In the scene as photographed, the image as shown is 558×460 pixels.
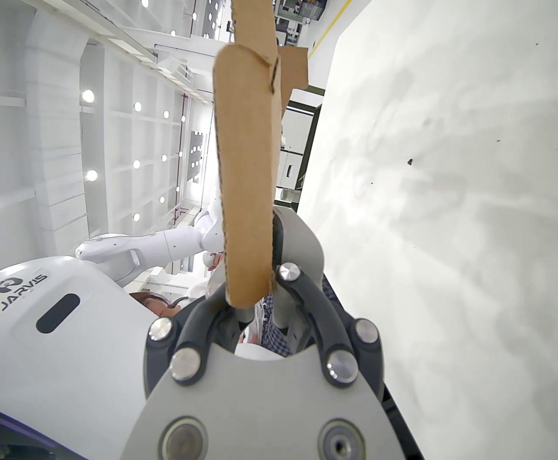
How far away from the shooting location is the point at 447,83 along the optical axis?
214mm

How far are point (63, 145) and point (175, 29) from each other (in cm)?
395.1

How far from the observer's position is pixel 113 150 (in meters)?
4.165

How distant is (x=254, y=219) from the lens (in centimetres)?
7.2

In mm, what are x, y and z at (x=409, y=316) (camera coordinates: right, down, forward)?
(155, 114, 227)

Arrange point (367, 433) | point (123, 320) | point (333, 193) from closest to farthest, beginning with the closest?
point (367, 433), point (123, 320), point (333, 193)

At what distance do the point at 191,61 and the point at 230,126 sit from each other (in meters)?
5.665

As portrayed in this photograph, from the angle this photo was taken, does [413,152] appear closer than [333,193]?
Yes

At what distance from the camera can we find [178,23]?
4.952m

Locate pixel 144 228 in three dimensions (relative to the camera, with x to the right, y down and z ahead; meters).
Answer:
(-3.454, 0.308, 5.467)

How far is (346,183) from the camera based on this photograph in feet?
1.423

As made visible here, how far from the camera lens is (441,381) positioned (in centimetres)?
17.2

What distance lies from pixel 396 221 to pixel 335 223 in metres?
0.190

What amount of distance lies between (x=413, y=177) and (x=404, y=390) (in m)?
0.249

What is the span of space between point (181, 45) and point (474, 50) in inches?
221.40

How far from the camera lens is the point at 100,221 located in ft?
13.350

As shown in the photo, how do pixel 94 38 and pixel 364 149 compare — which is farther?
pixel 94 38

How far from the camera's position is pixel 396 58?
1.031 ft

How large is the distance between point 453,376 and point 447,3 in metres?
0.405

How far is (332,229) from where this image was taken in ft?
1.558

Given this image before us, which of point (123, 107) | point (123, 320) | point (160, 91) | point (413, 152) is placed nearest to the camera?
point (413, 152)

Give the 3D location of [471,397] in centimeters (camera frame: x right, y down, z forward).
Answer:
(15.9, 14.6, 14.3)
